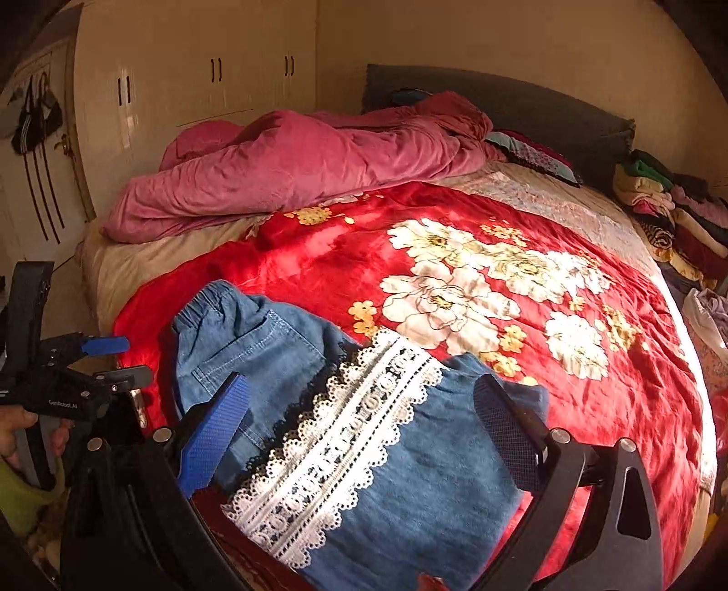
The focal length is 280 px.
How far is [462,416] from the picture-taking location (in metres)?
0.205

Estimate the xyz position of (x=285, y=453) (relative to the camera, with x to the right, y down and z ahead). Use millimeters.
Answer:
(-56, 113, 177)

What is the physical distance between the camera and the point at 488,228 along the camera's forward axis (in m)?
0.496

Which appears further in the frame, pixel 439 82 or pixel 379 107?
pixel 379 107

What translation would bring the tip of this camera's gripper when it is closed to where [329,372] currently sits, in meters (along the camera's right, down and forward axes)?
(-0.029, 0.027, 0.110)

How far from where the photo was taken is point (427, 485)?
167 millimetres

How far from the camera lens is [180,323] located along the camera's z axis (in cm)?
23.7

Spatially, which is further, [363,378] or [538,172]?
[538,172]

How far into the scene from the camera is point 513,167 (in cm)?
118.6

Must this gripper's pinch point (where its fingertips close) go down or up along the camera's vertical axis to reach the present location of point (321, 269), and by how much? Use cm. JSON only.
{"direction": "up", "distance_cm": 7.7}

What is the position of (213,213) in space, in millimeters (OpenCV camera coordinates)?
(-296, -172, 483)

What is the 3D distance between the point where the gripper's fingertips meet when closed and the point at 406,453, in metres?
0.103

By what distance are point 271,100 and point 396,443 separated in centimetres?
281.0

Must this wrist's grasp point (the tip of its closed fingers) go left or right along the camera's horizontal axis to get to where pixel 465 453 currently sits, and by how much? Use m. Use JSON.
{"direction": "right", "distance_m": 0.079}

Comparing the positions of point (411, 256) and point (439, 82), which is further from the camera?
point (439, 82)

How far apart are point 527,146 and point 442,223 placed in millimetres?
1333

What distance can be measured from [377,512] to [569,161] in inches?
75.20

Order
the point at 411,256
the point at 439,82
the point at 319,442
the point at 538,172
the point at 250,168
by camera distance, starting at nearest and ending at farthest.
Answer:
the point at 319,442
the point at 411,256
the point at 250,168
the point at 538,172
the point at 439,82

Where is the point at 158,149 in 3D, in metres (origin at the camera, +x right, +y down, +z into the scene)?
(-1.513, -1.118, 1.438)

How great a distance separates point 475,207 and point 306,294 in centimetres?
46.6

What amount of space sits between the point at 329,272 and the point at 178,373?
0.743ft

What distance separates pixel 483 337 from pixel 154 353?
15.25 inches

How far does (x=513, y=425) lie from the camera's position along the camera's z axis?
0.076m

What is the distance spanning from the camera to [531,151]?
122.4 cm

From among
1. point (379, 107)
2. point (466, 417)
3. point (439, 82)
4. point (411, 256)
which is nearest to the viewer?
point (466, 417)

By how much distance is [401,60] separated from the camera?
1661mm

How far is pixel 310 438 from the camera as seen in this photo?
0.182m
